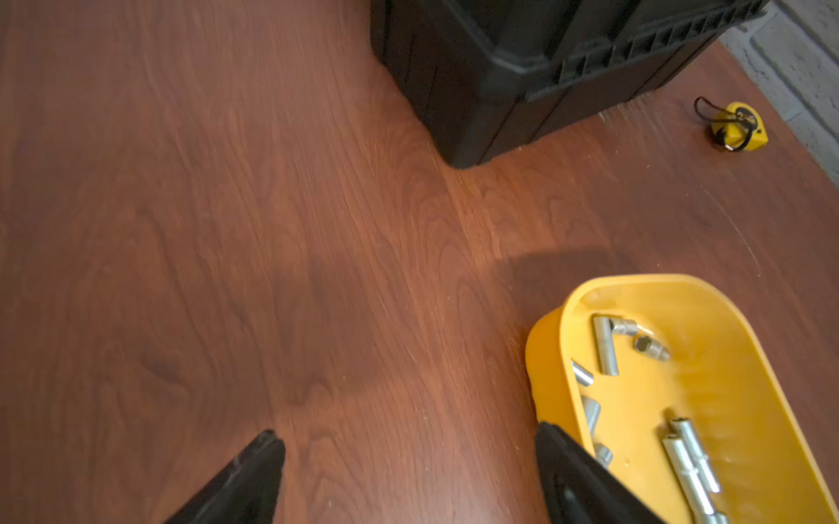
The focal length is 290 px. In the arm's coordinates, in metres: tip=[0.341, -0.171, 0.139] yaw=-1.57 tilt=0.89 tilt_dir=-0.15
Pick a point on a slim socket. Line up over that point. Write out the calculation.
Slim socket: pixel (683, 426)
Where the gripper would land: (381, 414)
Offset right in the picture ~ 0.244 m
Offset up in the picture ~ -0.010 m
Picture right, in the arm's axes = (cos(yaw), sin(yaw)) = (cos(-1.57), sin(-1.57)) = (0.001, -1.000)
Picture up, in the arm's axes = (-sin(yaw), cos(yaw)) = (1.000, 0.001)
Move = offset right * picture right + offset up * picture up = 0.244 * (0.001, -1.000) + (-0.010) * (1.000, 0.001) = (-0.010, -0.244) m
Target = tip + move = (0.341, -0.171) + (-0.010, -0.244) = (0.331, -0.415) m
Length of the move = sqrt((-0.010)**2 + (-0.244)**2) = 0.244 m
Lined up to begin with (within 0.02 m)? 0.244 >= 0.02, so no
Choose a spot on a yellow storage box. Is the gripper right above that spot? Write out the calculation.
Yellow storage box: pixel (715, 384)
Where the gripper would land: (381, 414)
Offset right in the picture ~ 0.272 m
Offset up in the picture ~ 0.020 m
Picture right, in the arm's axes = (cos(yaw), sin(yaw)) = (cos(-1.57), sin(-1.57)) = (0.001, -1.000)
Picture up, in the arm's axes = (-sin(yaw), cos(yaw)) = (1.000, 0.001)
Move = offset right * picture right + offset up * picture up = 0.272 * (0.001, -1.000) + 0.020 * (1.000, 0.001) = (0.020, -0.272) m
Target = tip + move = (0.341, -0.171) + (0.020, -0.272) = (0.361, -0.443) m
Length of the move = sqrt(0.020**2 + (-0.272)**2) = 0.273 m
Lined up (within 0.02 m)? 0.273 >= 0.02, so no
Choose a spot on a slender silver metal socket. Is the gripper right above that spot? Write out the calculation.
Slender silver metal socket: pixel (697, 497)
Where the gripper would land: (381, 414)
Offset right in the picture ~ 0.242 m
Offset up in the picture ~ -0.055 m
Picture right, in the arm's axes = (cos(yaw), sin(yaw)) = (cos(-1.57), sin(-1.57)) = (0.001, -1.000)
Picture up, in the arm's axes = (-sin(yaw), cos(yaw)) = (1.000, 0.001)
Move = offset right * picture right + offset up * picture up = 0.242 * (0.001, -1.000) + (-0.055) * (1.000, 0.001) = (-0.055, -0.242) m
Target = tip + move = (0.341, -0.171) + (-0.055, -0.242) = (0.286, -0.413) m
Length of the move = sqrt((-0.055)**2 + (-0.242)**2) = 0.248 m
Lined up (within 0.02 m)? 0.248 >= 0.02, so no
